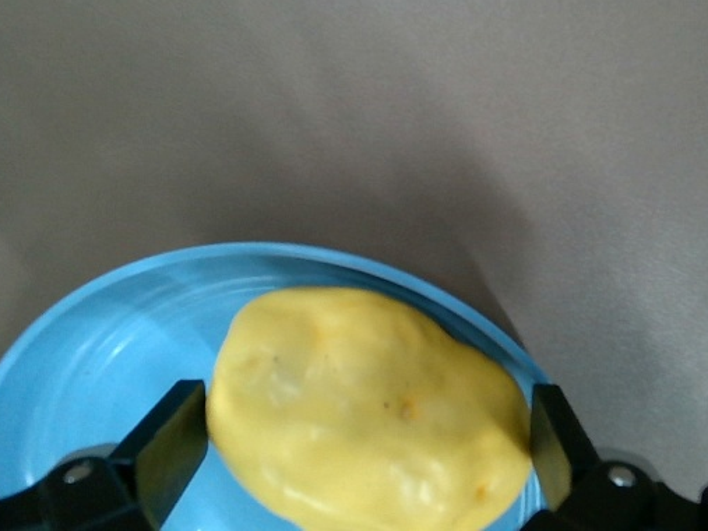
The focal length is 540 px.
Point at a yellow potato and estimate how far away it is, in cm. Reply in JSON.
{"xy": [373, 412], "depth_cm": 12.5}
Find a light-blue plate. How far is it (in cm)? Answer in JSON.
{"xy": [85, 391], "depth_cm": 17.3}
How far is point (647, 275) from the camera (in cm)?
17.0
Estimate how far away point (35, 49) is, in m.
0.164
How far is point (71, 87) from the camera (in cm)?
16.6
